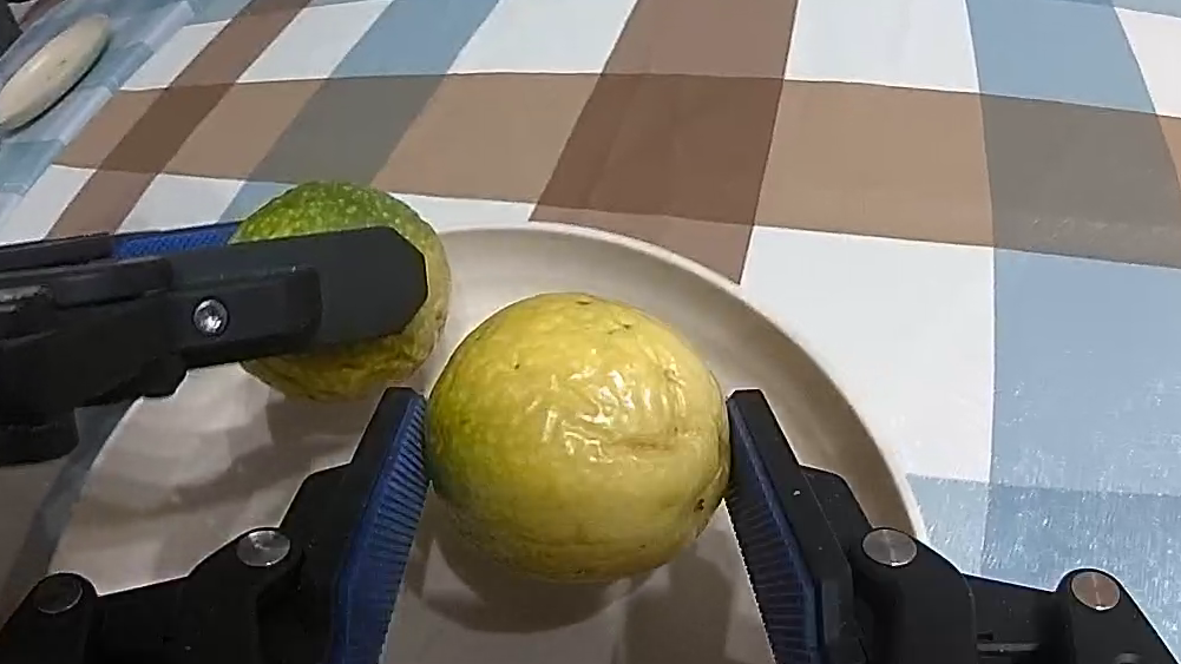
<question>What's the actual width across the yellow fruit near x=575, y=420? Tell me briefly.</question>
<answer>Maybe 4.7 cm.</answer>
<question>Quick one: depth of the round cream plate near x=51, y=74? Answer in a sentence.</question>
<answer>Its depth is about 67.1 cm.</answer>
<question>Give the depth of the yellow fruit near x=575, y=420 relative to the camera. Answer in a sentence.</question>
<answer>The yellow fruit near x=575, y=420 sits about 9.9 cm away.</answer>
